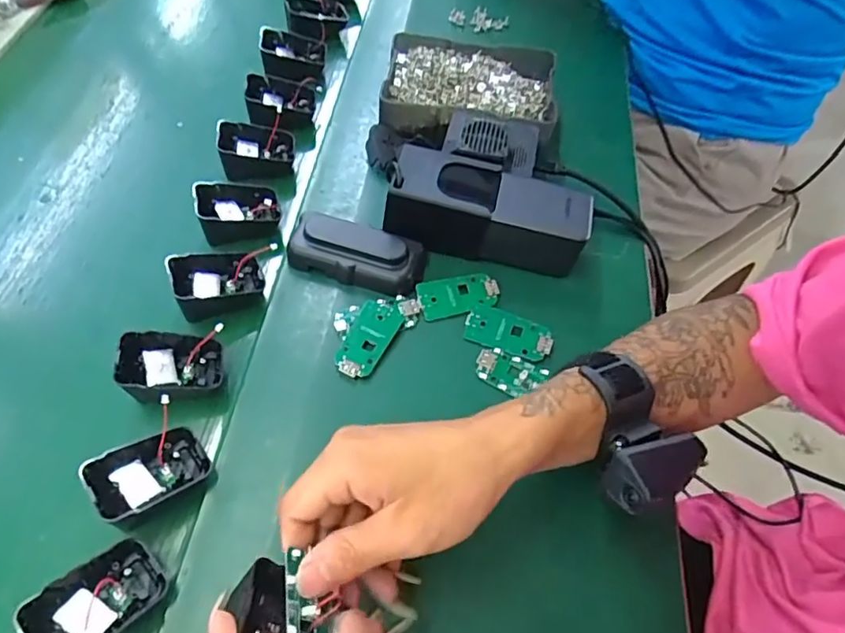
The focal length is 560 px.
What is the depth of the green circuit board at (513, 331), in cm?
41.8
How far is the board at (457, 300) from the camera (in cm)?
43.6
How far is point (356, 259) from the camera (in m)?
0.431
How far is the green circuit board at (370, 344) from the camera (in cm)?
41.5
